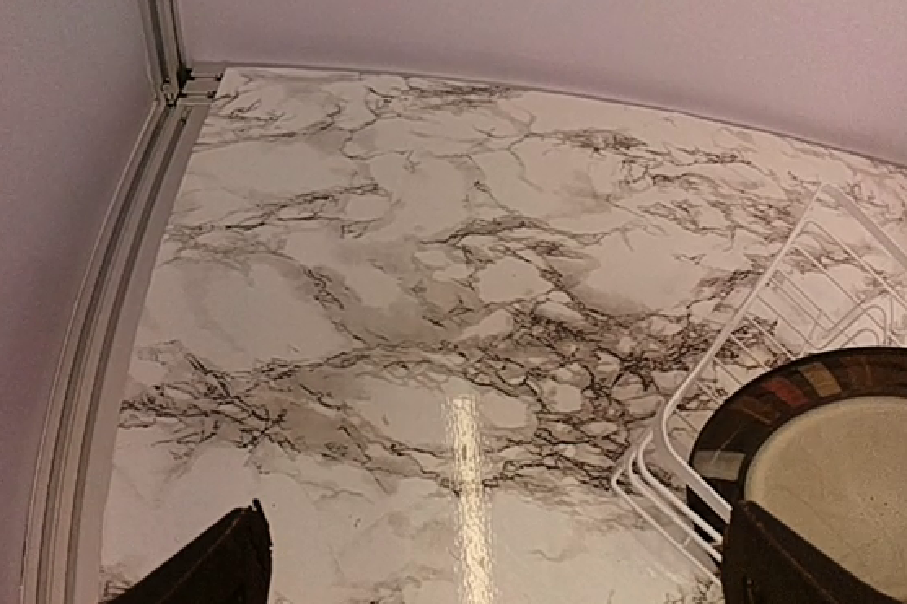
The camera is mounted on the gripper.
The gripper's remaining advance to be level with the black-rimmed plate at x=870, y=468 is 9 centimeters.
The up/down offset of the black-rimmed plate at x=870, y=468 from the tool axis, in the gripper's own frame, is 9 centimeters down.
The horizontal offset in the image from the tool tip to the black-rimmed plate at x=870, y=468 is 18 centimeters to the right.
